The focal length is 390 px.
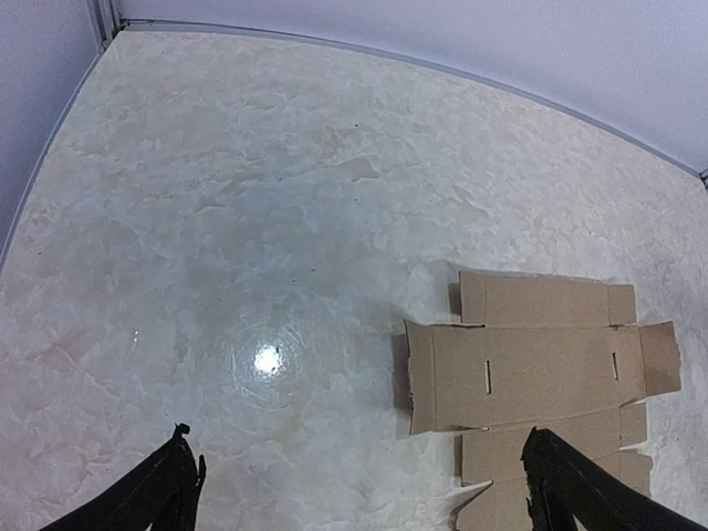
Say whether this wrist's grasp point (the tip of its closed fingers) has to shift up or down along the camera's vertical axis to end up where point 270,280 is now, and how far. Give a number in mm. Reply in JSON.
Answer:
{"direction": "up", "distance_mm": 39}

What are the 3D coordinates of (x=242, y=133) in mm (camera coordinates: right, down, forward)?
(-111, -132, 363)

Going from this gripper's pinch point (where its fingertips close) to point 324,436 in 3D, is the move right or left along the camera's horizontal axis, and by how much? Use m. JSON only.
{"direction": "left", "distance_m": 0.024}

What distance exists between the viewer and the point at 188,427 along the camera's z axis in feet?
0.842

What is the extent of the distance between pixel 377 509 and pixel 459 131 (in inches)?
15.81

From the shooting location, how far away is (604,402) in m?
0.343

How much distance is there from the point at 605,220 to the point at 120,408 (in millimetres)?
574

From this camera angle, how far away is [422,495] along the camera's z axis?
275 millimetres

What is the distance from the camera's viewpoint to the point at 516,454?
0.995 feet

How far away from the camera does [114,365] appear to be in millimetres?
259

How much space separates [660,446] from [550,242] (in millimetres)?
299

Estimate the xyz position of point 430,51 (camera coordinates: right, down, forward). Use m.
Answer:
(0.107, -0.302, 0.487)

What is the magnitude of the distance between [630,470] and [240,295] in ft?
1.474

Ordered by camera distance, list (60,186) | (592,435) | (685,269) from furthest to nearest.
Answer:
(685,269), (592,435), (60,186)

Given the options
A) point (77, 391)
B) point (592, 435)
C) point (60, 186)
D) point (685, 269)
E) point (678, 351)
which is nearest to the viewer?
point (77, 391)

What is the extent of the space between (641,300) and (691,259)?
0.695ft

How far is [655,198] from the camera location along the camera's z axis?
505 mm

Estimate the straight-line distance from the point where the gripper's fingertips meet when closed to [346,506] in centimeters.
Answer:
21.2

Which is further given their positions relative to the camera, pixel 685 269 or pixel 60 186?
pixel 685 269

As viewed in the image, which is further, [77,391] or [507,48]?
[507,48]

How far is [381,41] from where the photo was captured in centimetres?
47.5

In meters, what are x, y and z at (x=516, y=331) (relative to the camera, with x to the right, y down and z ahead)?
(0.154, 0.062, 0.349)

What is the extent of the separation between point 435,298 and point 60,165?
0.391m

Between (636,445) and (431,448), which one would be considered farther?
(636,445)

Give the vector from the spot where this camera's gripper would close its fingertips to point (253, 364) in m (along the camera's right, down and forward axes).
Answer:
(-0.079, 0.025, 0.192)

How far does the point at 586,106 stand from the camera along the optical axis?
54.1 cm

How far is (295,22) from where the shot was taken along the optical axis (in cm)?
44.8
